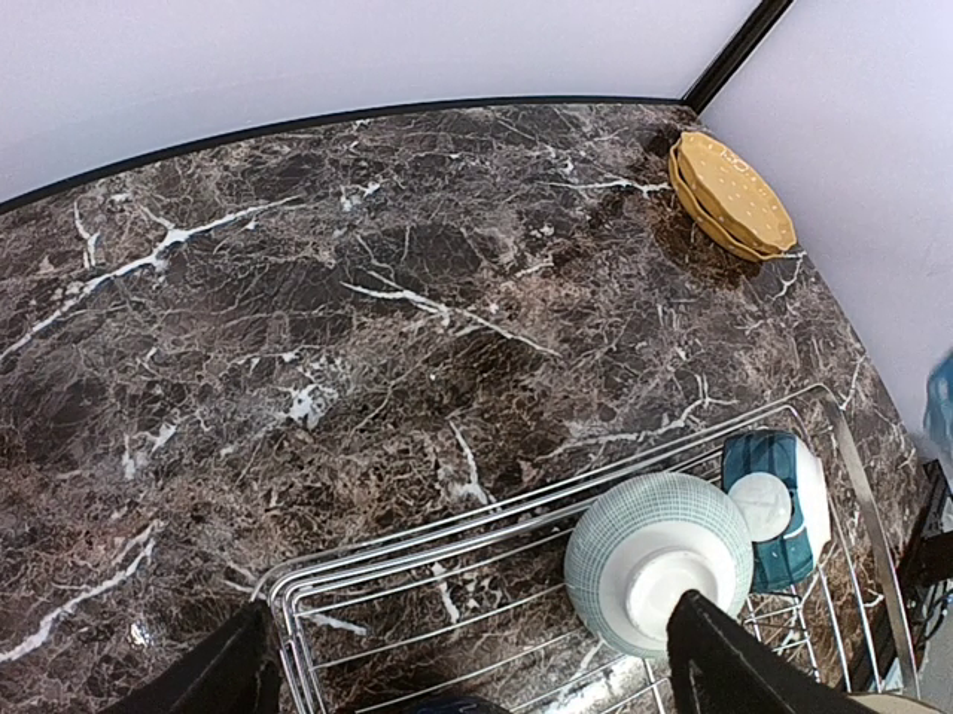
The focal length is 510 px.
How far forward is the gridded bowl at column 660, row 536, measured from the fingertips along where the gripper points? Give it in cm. About 11.1 centimetres
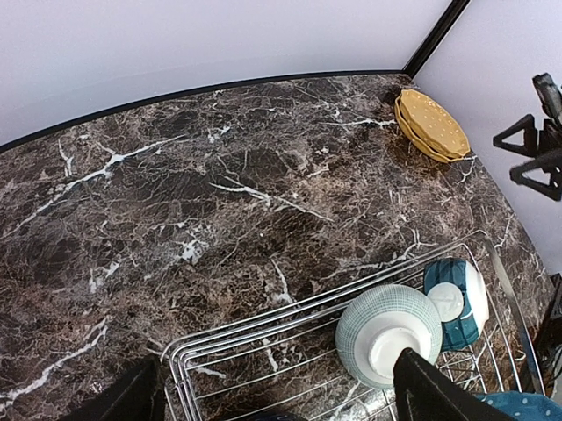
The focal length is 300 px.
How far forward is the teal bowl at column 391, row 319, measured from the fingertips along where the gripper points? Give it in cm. About 11.8 centimetres
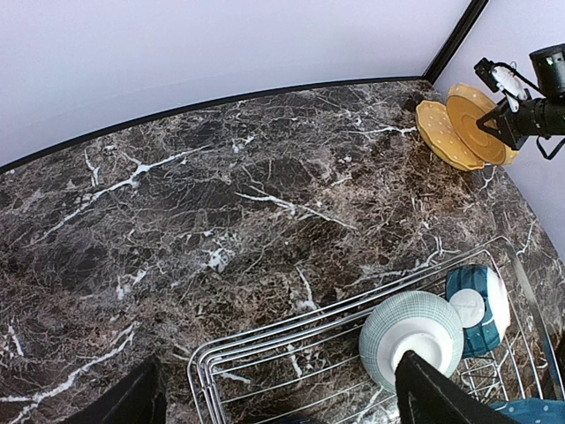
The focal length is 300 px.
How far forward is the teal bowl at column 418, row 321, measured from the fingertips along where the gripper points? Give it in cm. About 11.6 centimetres
